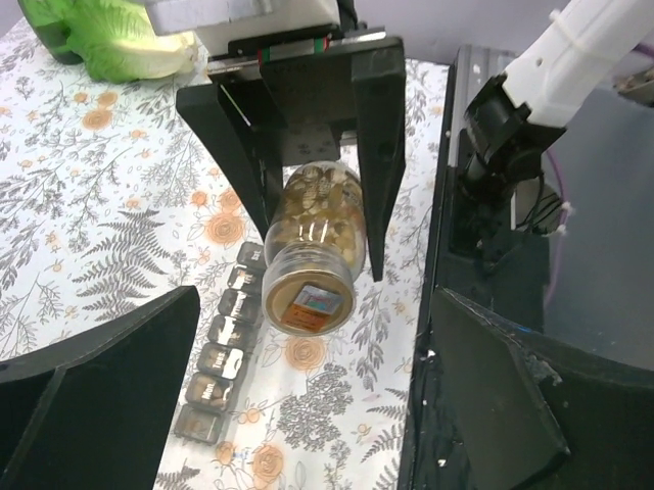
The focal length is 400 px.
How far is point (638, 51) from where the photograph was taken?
57.2 cm

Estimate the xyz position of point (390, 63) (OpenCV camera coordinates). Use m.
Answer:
(0.028, -0.073, 0.156)

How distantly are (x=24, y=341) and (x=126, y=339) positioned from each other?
40.2 centimetres

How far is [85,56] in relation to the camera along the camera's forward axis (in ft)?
1.845

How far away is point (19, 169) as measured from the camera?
504 millimetres

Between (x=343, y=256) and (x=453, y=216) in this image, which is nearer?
(x=343, y=256)

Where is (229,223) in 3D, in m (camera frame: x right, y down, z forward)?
(-0.106, -0.030, 0.474)

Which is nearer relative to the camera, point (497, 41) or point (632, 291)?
point (632, 291)

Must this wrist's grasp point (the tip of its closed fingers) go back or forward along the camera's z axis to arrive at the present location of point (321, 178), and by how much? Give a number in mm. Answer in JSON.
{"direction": "forward", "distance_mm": 70}

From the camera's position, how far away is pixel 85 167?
0.509 meters

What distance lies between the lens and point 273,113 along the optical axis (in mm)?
206

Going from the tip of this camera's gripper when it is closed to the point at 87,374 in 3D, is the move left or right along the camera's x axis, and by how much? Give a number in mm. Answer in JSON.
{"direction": "left", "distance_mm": 45}

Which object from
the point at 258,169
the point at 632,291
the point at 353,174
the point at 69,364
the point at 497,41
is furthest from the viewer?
the point at 497,41

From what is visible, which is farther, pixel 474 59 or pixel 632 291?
pixel 474 59

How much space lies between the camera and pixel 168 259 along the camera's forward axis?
0.448 m

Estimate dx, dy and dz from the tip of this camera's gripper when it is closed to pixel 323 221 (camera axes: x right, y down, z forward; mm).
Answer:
(3, -31, 41)

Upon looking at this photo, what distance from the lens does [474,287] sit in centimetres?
44.3

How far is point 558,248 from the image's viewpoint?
47.0 centimetres

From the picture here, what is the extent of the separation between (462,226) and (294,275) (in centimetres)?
36.6

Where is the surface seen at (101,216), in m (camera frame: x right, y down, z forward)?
(-0.259, -0.038, 0.473)

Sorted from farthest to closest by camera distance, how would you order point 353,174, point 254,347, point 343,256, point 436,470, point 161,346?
point 254,347 → point 436,470 → point 353,174 → point 343,256 → point 161,346

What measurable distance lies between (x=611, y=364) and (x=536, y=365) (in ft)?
0.049

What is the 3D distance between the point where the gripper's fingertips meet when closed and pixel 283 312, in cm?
2.3

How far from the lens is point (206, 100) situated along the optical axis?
170 mm

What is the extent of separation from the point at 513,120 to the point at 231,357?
0.343 m

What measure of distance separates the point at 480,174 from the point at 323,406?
306mm

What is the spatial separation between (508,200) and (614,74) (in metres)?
0.325
